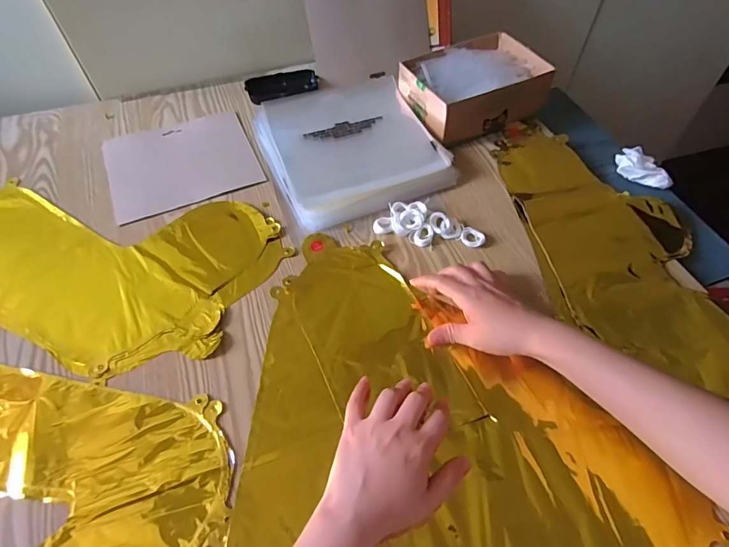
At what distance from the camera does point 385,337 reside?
0.456m

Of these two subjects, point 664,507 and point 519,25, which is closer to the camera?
point 664,507

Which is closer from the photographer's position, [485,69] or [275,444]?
[275,444]

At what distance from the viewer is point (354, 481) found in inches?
13.50

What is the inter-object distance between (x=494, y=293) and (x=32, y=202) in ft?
1.916

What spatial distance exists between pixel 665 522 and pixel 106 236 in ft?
2.113

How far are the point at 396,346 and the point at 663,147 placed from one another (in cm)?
131.9

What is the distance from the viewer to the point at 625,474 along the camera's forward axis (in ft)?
1.258

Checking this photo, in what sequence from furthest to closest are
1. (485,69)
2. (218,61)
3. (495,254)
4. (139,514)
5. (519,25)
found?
1. (519,25)
2. (218,61)
3. (485,69)
4. (495,254)
5. (139,514)

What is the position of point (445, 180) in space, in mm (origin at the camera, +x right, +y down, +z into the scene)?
(106, -122, 576)

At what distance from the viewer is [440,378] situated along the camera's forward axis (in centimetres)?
43.1

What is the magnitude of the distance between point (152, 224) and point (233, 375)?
245 mm

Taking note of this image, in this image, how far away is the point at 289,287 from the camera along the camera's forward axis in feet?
1.621

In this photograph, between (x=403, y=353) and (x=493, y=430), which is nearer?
(x=493, y=430)

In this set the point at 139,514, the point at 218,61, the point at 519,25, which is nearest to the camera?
the point at 139,514

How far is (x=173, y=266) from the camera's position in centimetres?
51.1

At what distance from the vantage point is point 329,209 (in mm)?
541

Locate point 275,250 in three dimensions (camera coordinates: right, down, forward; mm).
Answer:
(-105, -27, 521)

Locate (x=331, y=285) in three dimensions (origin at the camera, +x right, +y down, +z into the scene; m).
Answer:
(-0.037, 0.013, 0.495)

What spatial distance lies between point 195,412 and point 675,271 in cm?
54.1

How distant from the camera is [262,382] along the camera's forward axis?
0.432m

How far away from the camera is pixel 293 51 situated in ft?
2.390

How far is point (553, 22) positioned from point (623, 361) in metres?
0.754
